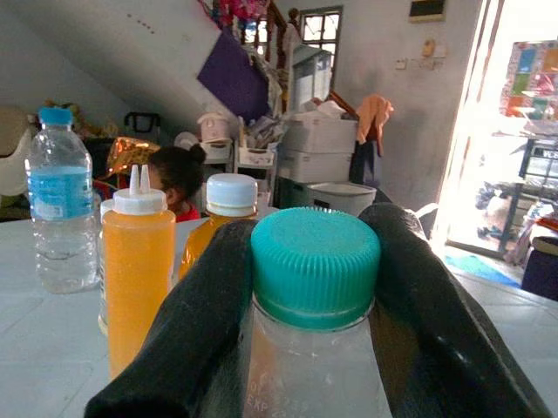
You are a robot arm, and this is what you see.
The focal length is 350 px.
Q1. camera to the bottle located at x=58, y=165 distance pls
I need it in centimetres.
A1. Looks like 38.6 centimetres.

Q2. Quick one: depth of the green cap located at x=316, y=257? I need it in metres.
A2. I'd estimate 0.072 metres.

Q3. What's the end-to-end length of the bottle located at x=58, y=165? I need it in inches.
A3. 8.2 inches end to end.

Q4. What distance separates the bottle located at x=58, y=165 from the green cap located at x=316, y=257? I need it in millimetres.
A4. Around 404 millimetres, point to point.

